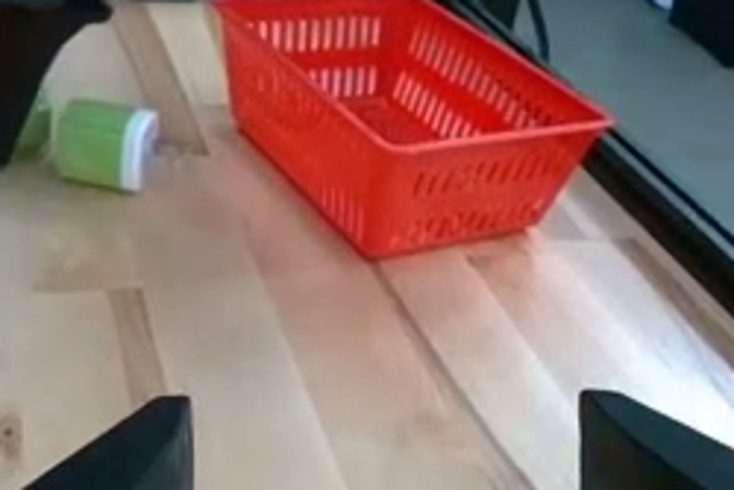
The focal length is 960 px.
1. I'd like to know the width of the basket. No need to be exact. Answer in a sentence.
The true width of the basket is 17 cm.
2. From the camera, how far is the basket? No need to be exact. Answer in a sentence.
The basket has a depth from the camera of 35 cm.
